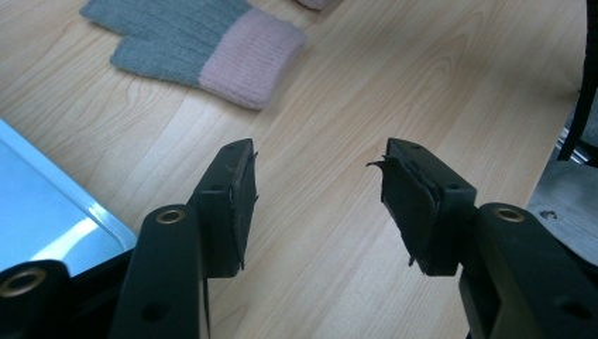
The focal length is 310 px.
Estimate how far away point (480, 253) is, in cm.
6.9
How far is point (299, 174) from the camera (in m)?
0.22
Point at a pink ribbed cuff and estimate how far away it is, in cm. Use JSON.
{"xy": [263, 41], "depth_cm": 23.1}
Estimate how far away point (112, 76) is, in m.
0.22
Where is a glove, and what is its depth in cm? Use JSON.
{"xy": [210, 45], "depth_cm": 22.4}
